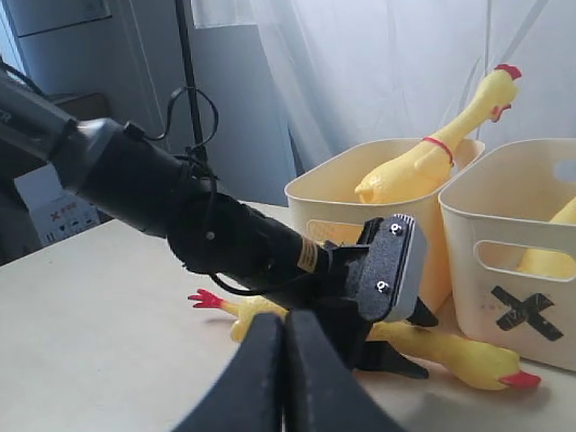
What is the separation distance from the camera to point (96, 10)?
6.442 ft

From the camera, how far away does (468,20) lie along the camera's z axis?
781 millimetres

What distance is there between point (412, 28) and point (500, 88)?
10.69 inches

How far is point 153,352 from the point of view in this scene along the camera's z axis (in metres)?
0.596

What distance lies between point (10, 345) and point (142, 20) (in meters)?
1.399

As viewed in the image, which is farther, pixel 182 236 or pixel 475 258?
pixel 475 258

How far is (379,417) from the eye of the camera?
76 millimetres

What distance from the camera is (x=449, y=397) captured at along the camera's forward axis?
460 mm

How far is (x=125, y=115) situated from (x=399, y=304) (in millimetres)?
1942

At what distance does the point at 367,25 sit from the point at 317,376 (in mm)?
923

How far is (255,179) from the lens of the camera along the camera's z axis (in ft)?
4.993

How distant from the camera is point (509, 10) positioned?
2.413 feet

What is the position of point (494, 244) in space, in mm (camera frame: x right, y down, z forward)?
(183, 25, 479)

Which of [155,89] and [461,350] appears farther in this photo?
[155,89]

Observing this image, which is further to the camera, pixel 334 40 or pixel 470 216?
pixel 334 40

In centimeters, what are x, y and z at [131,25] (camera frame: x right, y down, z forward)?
(-54.0, -65.9, 184.5)

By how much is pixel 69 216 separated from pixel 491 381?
69.13 inches

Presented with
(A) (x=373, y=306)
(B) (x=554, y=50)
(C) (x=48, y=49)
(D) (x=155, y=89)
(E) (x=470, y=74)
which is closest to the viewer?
(A) (x=373, y=306)

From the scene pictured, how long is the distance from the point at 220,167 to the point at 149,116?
528mm

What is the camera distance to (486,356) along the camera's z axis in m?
0.444

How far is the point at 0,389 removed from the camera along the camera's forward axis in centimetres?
57.8

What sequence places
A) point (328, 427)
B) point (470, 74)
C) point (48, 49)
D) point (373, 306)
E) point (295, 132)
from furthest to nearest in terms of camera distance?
point (48, 49) → point (295, 132) → point (470, 74) → point (373, 306) → point (328, 427)

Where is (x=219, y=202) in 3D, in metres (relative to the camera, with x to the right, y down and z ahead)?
(-0.047, -0.009, 0.367)
